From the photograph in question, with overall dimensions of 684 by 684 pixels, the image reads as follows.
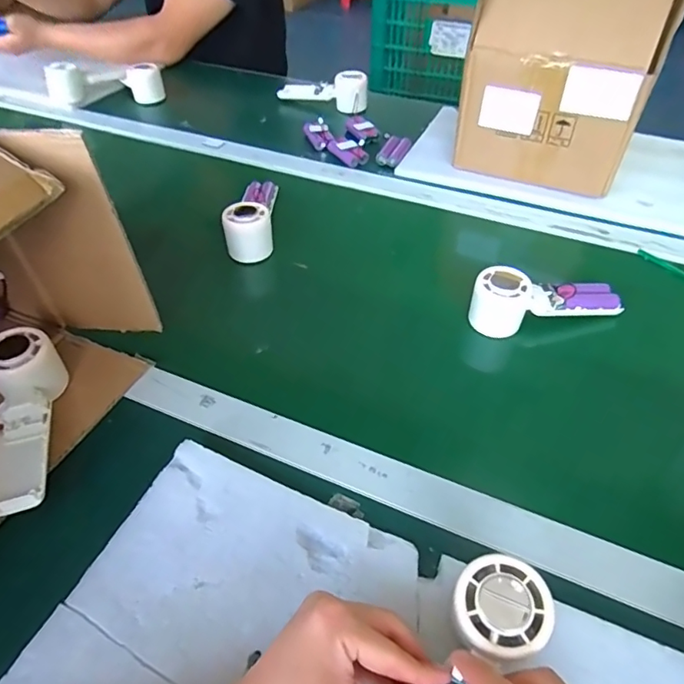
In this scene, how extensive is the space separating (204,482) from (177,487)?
0.83 inches

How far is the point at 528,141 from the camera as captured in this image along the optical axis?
69.1cm

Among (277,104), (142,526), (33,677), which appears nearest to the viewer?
(33,677)

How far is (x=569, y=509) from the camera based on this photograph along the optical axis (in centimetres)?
88.5

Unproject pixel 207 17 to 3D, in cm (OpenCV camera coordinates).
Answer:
(-27.6, -66.6, 106.0)

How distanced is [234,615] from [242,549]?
0.045m

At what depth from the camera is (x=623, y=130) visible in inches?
25.03

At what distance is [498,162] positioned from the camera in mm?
724

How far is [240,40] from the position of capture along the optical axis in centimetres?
112.1

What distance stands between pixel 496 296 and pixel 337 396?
505 millimetres

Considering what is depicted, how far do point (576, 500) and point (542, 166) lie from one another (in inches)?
21.85

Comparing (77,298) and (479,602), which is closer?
(479,602)

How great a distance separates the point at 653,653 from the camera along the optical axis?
331 mm

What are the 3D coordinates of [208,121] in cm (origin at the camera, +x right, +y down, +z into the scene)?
(-29.5, -48.8, 114.5)

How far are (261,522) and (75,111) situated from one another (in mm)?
868

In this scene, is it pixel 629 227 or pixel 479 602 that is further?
pixel 629 227

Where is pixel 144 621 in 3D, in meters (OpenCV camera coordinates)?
(-0.133, 0.188, 0.348)

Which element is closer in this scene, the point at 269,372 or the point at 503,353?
the point at 503,353

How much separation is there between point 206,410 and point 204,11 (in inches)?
37.16

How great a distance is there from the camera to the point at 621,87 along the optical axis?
61.0 centimetres

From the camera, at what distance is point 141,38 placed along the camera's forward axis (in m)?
1.021

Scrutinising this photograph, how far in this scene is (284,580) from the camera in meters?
0.364

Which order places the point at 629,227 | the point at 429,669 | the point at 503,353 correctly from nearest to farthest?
the point at 429,669
the point at 503,353
the point at 629,227
